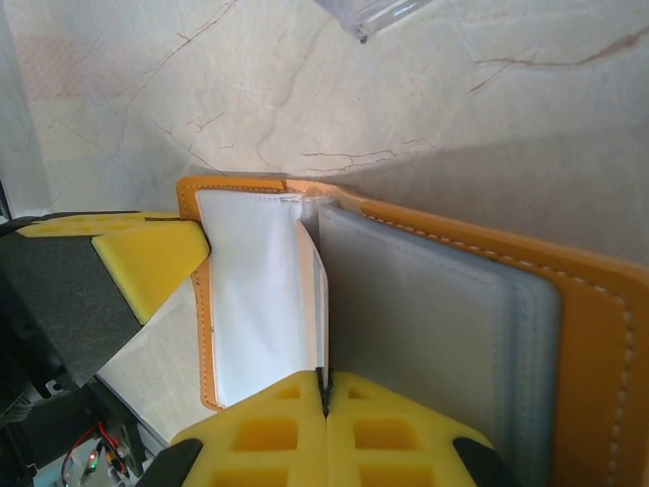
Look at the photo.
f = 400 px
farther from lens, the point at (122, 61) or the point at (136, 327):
point at (122, 61)
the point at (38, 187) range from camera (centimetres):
33.1
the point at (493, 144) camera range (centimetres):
8.1
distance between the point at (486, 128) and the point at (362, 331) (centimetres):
5.7
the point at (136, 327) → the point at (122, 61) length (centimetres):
11.8
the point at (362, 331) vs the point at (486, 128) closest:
point at (486, 128)
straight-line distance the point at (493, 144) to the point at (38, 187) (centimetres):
37.1
